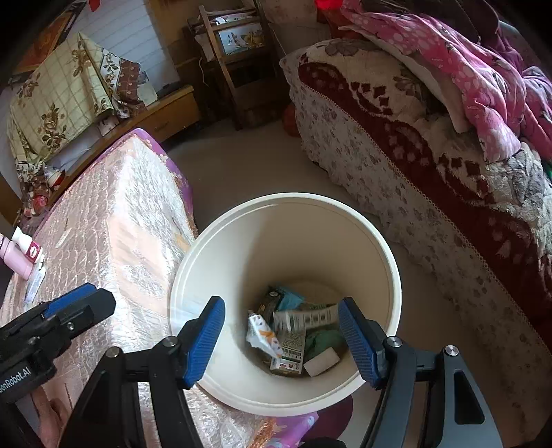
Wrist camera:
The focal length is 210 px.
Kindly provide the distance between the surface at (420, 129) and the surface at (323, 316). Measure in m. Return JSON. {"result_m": 0.391}
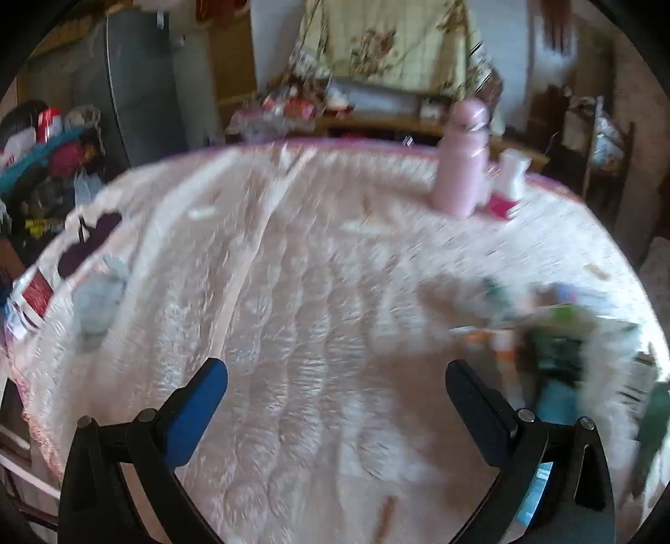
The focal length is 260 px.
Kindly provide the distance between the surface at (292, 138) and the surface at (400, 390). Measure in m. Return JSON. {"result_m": 1.326}
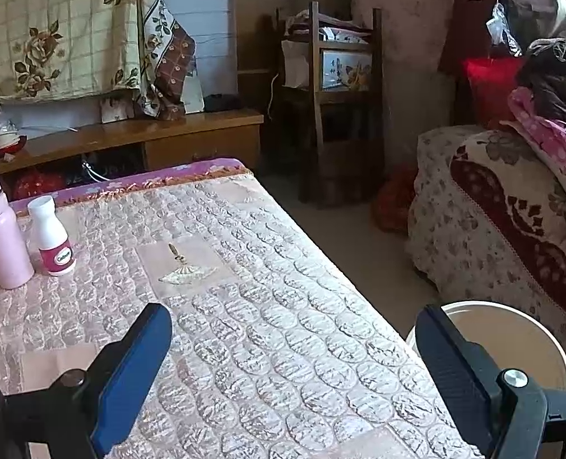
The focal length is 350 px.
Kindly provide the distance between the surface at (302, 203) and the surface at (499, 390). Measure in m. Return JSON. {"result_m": 1.538}
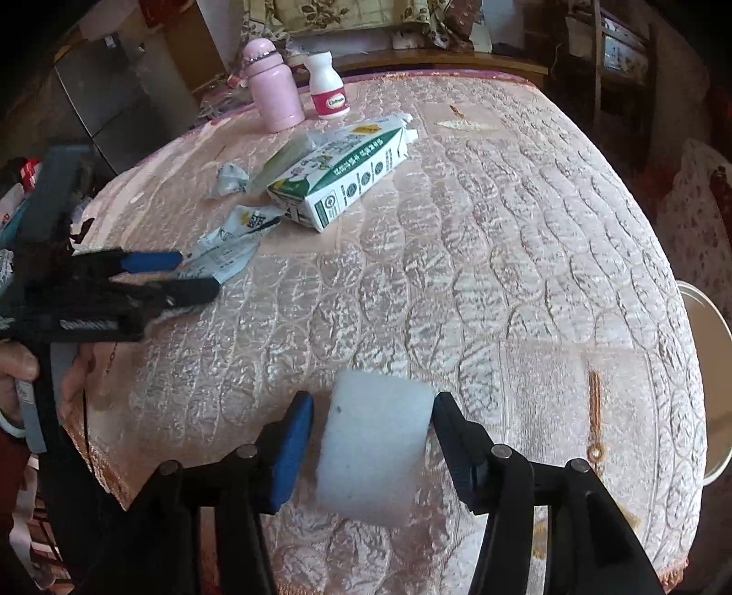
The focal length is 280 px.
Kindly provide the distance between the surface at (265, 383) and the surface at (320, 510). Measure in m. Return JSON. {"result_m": 0.074}
